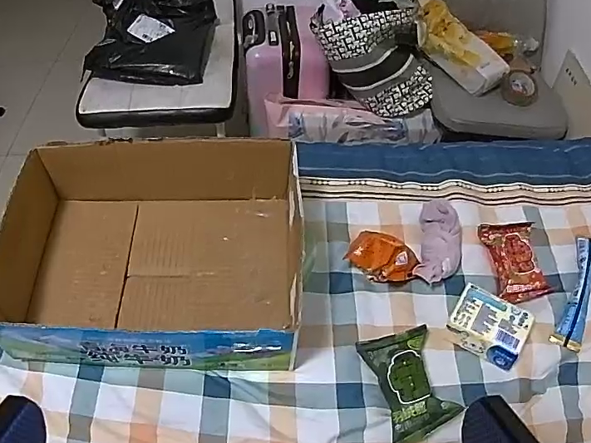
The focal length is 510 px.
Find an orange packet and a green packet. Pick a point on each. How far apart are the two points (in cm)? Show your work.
Orange packet: at (381, 255), depth ≈ 57.3 cm
Green packet: at (406, 386), depth ≈ 47.5 cm
Difference in the image plane ≈ 12.8 cm
Depth difference = 57.3 − 47.5 = 9.8 cm
Distance = √(difference in the image plane² + depth difference²) = √(12.8² + 9.8²) = 16.1 cm
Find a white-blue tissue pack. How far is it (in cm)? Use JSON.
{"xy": [490, 326], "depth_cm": 50.2}
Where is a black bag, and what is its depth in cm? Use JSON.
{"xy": [155, 33], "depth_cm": 128.6}
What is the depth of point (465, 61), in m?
1.17
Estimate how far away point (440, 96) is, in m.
1.22
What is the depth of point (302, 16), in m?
1.31
